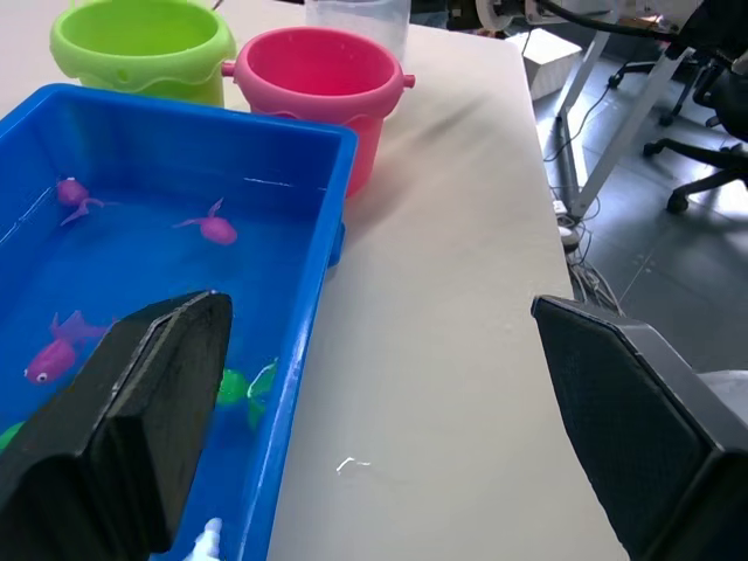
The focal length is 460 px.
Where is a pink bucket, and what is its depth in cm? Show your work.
Pixel: (318, 75)
Edges: (265, 33), (380, 134)
Size in pixels = sqrt((380 - 265)^2 + (134 - 33)^2) = 153 px
True size: about 11.0 cm
Depth = focal length * true size / size in pixels = 460 * 11.0 / 153 = 33.1 cm
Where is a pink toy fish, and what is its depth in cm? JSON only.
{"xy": [55, 359], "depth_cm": 22.2}
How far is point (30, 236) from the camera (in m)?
0.258
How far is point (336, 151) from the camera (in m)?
0.291
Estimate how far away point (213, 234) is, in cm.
29.6
